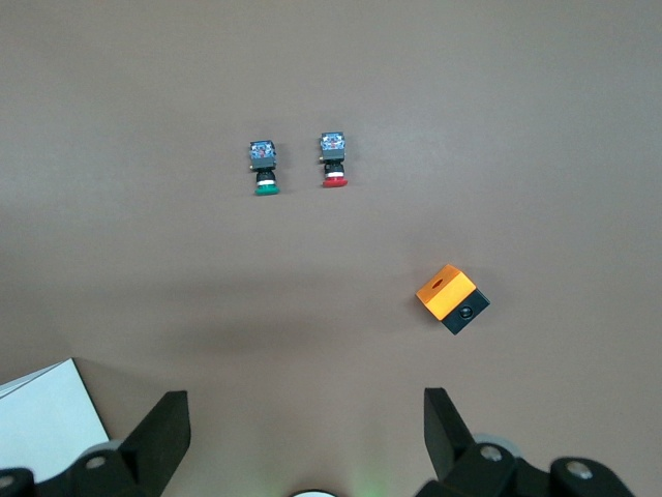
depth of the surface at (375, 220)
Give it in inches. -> 25.2 inches
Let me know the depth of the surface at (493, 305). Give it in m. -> 0.653 metres
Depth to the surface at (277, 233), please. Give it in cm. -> 64.5 centimetres
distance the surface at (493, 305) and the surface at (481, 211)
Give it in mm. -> 156 millimetres
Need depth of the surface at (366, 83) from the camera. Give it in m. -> 0.612 metres
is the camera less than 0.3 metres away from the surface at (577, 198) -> No
